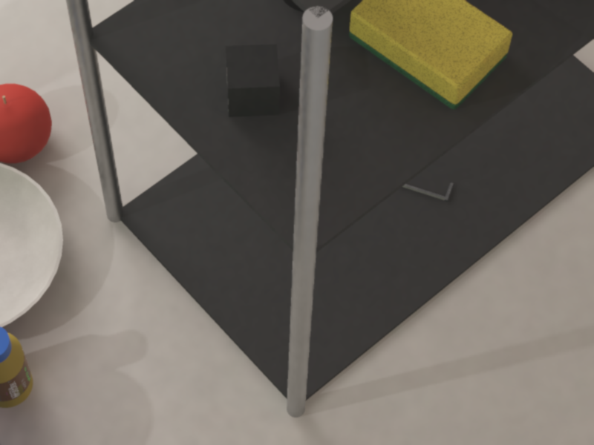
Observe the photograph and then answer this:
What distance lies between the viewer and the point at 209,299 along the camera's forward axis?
4.256ft

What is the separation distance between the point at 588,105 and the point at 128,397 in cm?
52.5

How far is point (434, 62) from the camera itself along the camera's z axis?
105.4 cm

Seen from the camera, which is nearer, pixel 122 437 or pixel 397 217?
pixel 122 437

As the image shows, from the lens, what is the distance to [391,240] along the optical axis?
4.364 feet

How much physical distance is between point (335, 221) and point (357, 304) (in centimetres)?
28.6

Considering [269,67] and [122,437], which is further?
[122,437]

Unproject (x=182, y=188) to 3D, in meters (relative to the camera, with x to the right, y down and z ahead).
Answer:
(-0.107, -0.032, 1.352)

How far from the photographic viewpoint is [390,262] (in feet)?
4.328

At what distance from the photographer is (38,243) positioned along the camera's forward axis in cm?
131.1

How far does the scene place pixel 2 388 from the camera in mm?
1211

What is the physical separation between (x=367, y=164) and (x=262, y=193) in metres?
0.079

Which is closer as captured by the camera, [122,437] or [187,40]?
[187,40]

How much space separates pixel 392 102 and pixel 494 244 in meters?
0.301

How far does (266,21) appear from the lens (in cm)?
110.6

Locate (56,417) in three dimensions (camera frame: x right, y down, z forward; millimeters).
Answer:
(-207, 168, 1245)

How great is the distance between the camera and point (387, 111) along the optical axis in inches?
42.09
